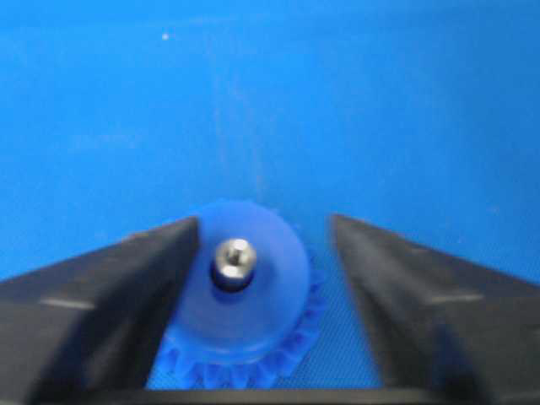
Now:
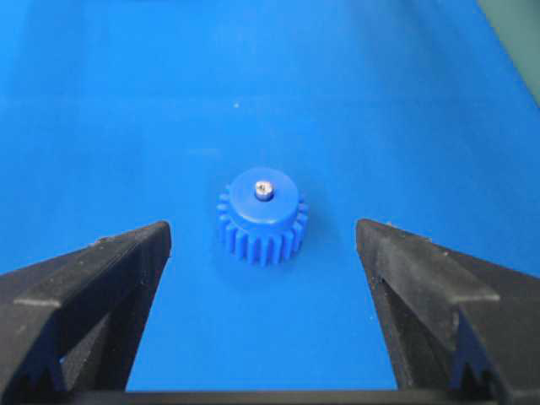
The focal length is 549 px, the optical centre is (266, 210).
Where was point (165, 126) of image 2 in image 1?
[45, 60]
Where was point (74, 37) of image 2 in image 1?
out of view
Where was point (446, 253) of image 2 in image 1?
on the gripper
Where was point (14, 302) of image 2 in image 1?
on the gripper
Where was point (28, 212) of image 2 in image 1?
out of view
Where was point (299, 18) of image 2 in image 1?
out of view
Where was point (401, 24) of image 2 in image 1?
out of view
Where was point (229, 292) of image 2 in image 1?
out of view
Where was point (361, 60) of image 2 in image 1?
out of view
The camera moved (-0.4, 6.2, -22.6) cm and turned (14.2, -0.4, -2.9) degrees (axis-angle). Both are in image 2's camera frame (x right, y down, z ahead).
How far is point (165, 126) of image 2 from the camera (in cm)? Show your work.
Match in image 1: (45, 60)
Lens distortion: small
With the camera's turn undone = (45, 60) rotated by (-14.2, 0.4, 2.9) degrees = (62, 189)
Parallax in x = 62 − 165 = -103 px
Pixels from centre = 62 − 266 = -204 px
Depth = (focal length × move right − pixels from centre × move ahead) / parallax = (549 × (-0.4) − (-204) × (-22.6)) / (-103) = (-219.6 − 4610.4) / (-103) = -4830 / (-103) = 46.9 cm
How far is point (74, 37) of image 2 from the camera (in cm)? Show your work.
Match in image 1: out of view, so can't triangulate
Depth by eye ≈ 52.7 cm
